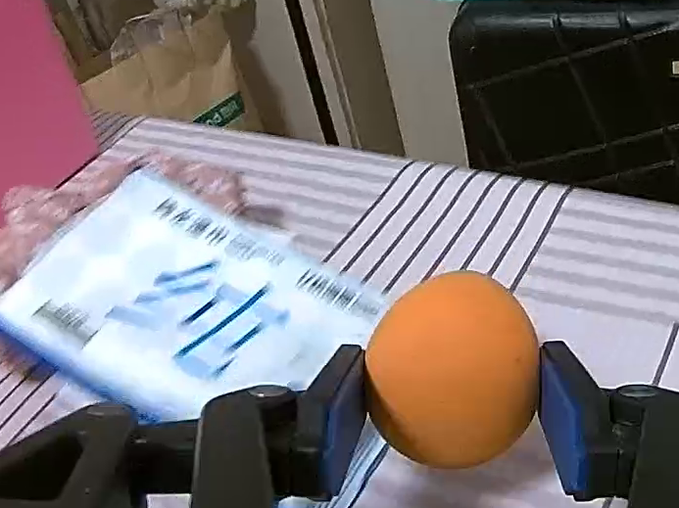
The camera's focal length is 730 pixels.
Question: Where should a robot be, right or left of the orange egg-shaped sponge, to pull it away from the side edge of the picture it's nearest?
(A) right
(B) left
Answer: (B) left

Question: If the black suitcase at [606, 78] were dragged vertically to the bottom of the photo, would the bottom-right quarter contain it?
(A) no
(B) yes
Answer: (B) yes

